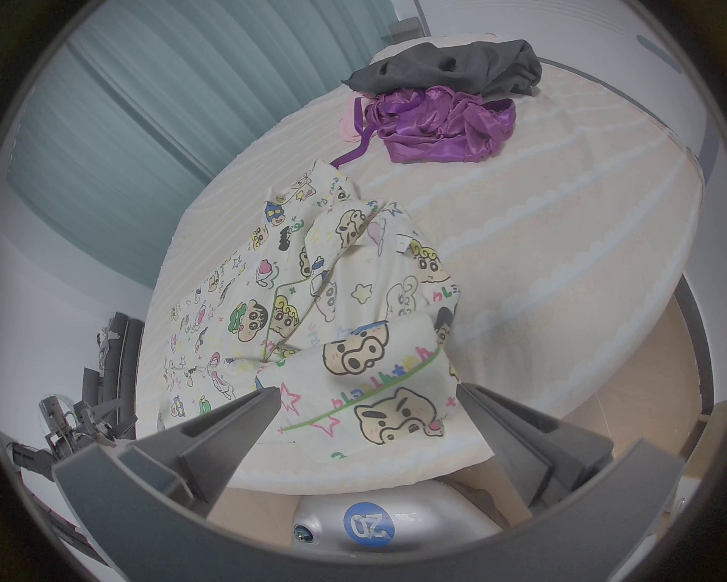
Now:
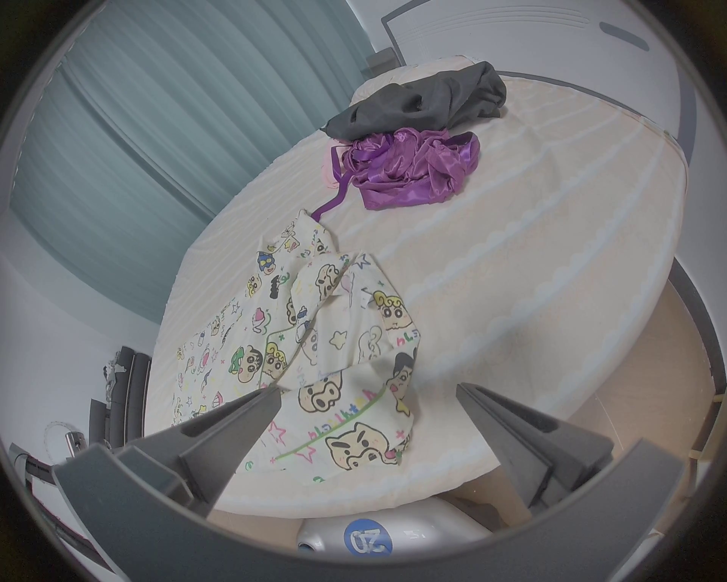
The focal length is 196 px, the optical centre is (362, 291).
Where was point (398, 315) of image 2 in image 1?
[433, 268]
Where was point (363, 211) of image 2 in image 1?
[388, 164]
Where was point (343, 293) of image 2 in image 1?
[369, 243]
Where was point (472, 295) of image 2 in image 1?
[513, 254]
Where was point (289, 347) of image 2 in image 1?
[302, 301]
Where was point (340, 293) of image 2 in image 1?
[365, 243]
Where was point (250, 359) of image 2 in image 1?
[253, 316]
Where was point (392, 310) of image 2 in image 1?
[428, 262]
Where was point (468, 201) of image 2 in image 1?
[505, 164]
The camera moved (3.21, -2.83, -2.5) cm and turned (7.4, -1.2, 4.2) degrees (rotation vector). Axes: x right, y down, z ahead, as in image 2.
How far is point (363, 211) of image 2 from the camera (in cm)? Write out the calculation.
In image 1: (388, 164)
Lens distortion: too large to triangulate
Depth ≈ 31.2 cm
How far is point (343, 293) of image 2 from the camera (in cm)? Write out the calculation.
In image 1: (369, 243)
Lens distortion: small
Without the rotation = (369, 243) rotated by (-7.4, 1.2, -4.2) degrees = (370, 269)
Disparity in x = 370 − 343 = 27 px
Pixels from centre = 370 − 362 = 8 px
Depth = (focal length × move right − pixels from centre × move ahead) / disparity = (196 × 3.21 − 8 × (-2.5)) / 27 = (629.16 − (-20)) / 27 = 649.16 / 27 = 24.0 cm
